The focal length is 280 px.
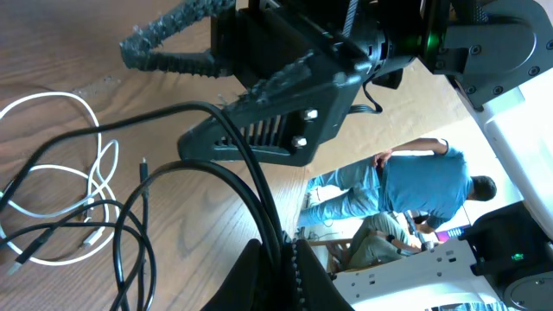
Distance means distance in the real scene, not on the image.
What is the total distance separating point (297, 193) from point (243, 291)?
2.544 ft

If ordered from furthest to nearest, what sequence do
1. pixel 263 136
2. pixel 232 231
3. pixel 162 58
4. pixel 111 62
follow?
pixel 232 231 > pixel 111 62 > pixel 162 58 > pixel 263 136

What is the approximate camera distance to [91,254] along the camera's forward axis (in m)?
0.308

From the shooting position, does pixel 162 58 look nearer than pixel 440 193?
Yes

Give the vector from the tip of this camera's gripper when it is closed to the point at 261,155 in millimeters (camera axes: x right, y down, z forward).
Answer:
(-8, -34, 56)

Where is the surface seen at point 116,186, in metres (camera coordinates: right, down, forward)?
(-0.210, 0.039, 0.361)

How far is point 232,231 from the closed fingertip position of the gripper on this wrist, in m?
0.449

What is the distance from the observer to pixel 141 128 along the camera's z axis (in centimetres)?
42.9

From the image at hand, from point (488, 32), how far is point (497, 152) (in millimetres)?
118

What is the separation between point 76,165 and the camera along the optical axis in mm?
329

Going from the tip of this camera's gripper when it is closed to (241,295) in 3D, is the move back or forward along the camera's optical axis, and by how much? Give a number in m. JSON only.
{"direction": "back", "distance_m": 0.035}

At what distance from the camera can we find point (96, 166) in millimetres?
348

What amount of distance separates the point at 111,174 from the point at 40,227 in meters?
0.099

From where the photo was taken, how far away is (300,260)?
7.7cm

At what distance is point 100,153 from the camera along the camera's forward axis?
1.179 ft

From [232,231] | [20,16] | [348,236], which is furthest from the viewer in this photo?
[348,236]

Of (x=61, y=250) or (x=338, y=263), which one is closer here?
(x=61, y=250)

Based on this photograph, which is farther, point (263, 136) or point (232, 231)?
point (232, 231)

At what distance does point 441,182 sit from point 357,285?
1.454 meters

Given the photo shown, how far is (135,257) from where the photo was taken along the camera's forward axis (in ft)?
1.141

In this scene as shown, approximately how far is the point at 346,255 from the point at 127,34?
208.5cm

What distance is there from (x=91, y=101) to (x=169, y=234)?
21.2 centimetres

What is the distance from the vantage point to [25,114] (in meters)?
0.303

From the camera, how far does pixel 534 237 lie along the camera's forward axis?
0.283 metres

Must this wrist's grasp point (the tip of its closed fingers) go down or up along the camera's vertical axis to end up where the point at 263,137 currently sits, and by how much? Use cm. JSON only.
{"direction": "up", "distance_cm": 4.3}

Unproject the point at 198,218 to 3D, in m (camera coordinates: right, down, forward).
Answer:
(-0.132, 0.103, 0.461)

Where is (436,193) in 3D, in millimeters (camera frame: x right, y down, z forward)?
(920, 222, 1622)
